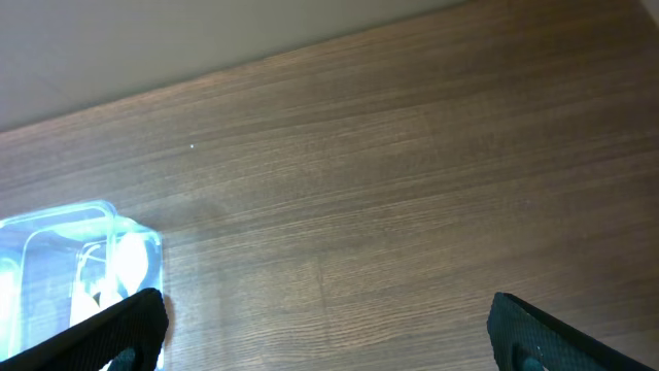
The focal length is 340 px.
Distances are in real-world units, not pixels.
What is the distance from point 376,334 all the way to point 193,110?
36.5 cm

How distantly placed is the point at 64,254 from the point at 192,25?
0.32 meters

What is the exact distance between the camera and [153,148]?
44.5 centimetres

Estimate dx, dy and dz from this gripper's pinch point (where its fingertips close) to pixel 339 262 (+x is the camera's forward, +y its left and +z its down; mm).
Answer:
(279, -14, 52)

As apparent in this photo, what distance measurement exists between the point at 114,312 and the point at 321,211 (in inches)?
12.67

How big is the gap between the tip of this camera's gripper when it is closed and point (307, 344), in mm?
291

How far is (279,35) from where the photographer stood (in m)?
0.45

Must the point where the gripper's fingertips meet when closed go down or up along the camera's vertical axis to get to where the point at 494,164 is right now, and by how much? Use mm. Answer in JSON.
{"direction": "up", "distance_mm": 58}

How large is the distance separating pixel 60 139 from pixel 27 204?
3.79 inches

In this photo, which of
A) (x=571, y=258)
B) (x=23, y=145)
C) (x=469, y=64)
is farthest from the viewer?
(x=23, y=145)

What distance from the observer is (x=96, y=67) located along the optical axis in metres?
0.42

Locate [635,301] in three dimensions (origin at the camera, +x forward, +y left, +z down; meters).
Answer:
(0.330, -0.308, 0.116)

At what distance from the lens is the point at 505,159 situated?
1.274 ft

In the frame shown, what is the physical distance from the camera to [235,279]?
1.249 ft

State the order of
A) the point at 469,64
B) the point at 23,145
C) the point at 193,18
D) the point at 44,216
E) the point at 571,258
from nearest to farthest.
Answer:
the point at 44,216
the point at 571,258
the point at 193,18
the point at 469,64
the point at 23,145

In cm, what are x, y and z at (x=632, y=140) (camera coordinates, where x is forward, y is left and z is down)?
(37.8, -35.0, -5.0)

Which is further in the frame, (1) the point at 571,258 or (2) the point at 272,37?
(2) the point at 272,37

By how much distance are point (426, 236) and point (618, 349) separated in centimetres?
20.4

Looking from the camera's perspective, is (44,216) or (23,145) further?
(23,145)

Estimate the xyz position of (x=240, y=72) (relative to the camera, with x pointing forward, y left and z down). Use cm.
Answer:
(46.7, 12.1, -15.6)

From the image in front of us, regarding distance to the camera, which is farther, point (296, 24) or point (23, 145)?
point (23, 145)

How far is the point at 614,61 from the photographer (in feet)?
1.34

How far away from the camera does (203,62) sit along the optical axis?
1.506ft

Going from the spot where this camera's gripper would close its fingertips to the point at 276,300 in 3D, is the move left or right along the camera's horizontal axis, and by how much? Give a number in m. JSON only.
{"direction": "left", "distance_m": 0.055}

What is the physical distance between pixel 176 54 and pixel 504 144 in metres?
0.43

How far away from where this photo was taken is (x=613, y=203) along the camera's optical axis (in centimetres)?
36.0

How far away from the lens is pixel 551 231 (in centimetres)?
35.8
